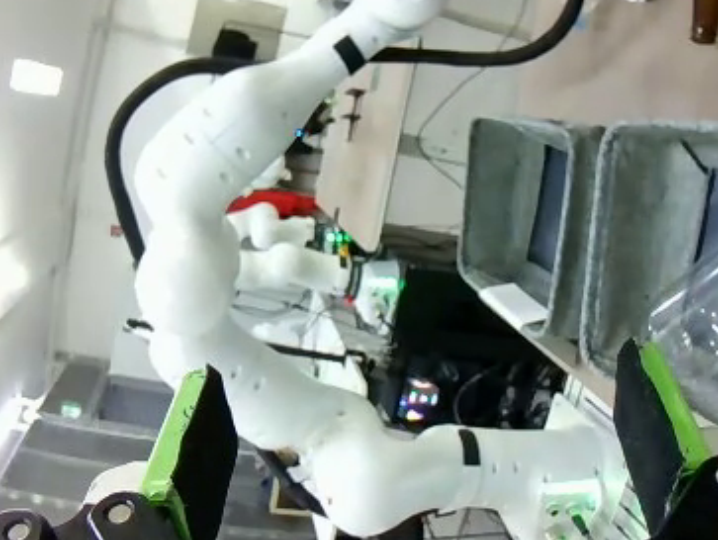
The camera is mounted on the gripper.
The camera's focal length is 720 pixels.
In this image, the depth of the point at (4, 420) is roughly 13 feet.
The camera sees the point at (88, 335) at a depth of 17 feet.
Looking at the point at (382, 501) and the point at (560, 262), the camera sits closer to the point at (560, 262).
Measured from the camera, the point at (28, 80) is 12 feet away.
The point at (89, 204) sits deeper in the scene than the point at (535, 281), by 14 feet.
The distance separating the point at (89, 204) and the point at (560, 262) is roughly 16 feet.
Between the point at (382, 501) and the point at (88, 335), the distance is 16 feet.
